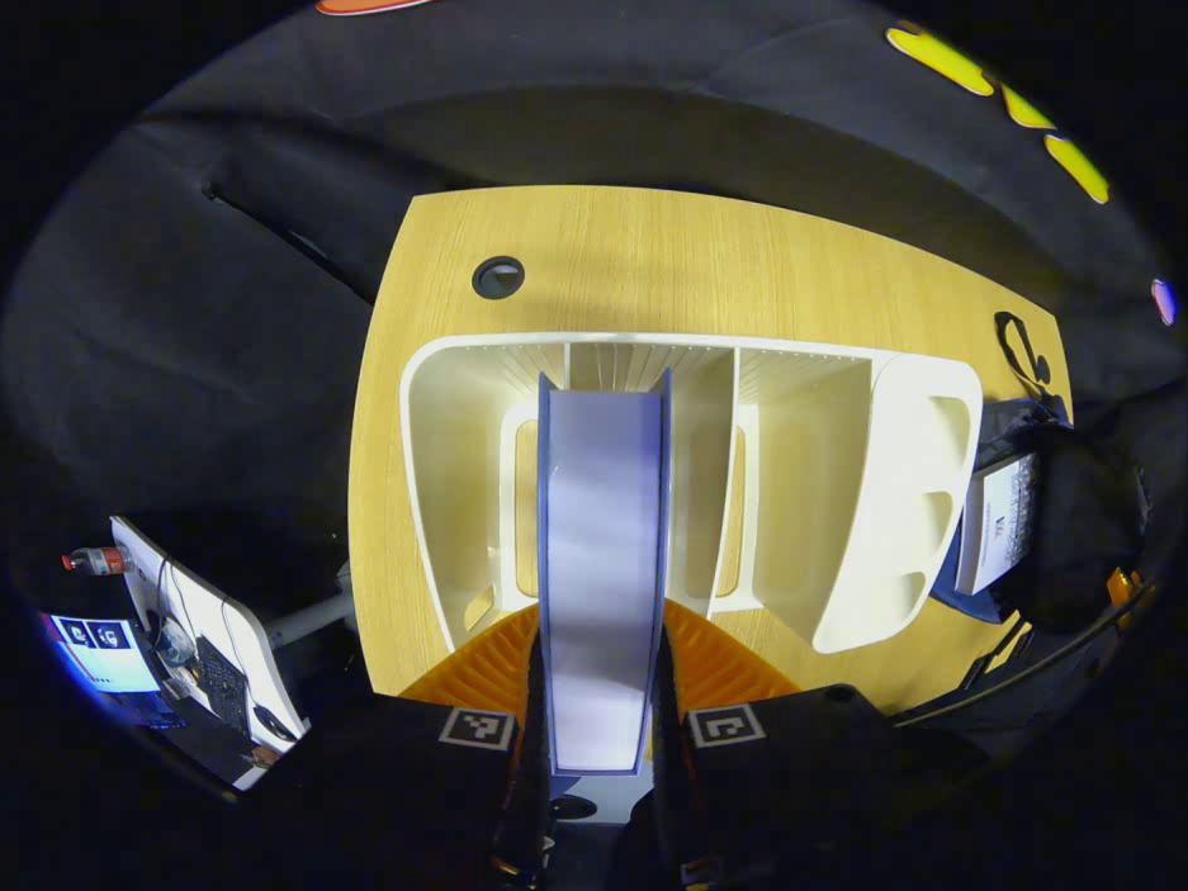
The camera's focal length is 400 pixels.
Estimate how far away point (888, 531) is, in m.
0.201
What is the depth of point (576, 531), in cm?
11.6
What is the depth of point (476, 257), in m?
0.360
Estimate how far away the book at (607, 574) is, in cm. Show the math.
Physical size ≈ 3.9 cm
Endpoints: (539, 574), (665, 575)
Size in pixels = √((665 - 539)² + (575 - 574)²) = 126 px
Distance from the camera = focal length · physical size / size in pixels = 400 · 3.9 / 126 = 12.4 cm
